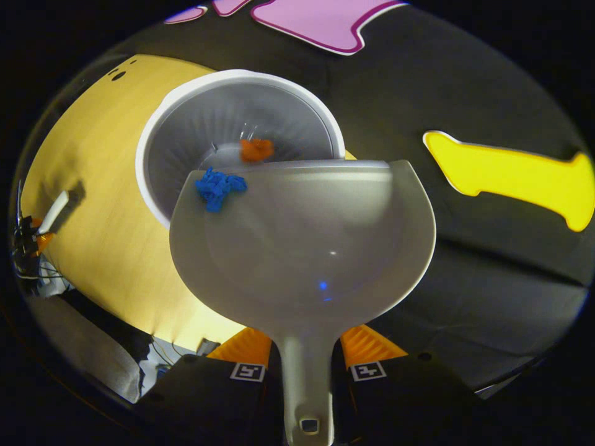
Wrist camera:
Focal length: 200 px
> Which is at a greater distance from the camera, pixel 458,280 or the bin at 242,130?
Pixel 458,280.
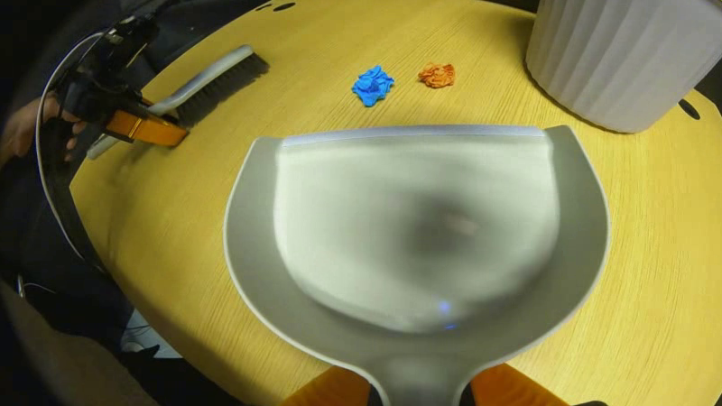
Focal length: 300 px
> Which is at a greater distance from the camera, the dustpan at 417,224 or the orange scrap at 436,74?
The orange scrap.
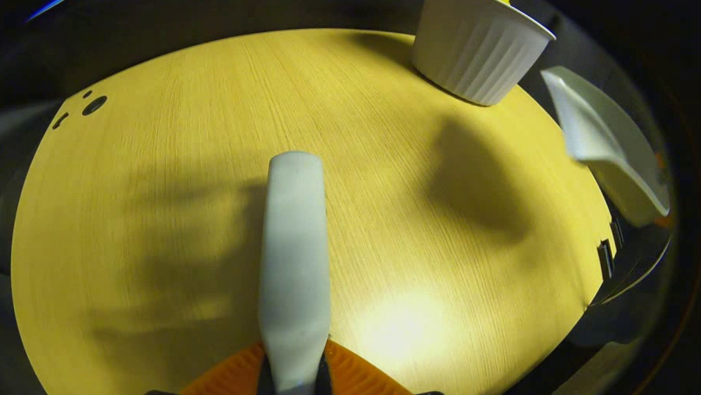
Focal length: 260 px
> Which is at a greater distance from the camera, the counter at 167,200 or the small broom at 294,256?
The counter.
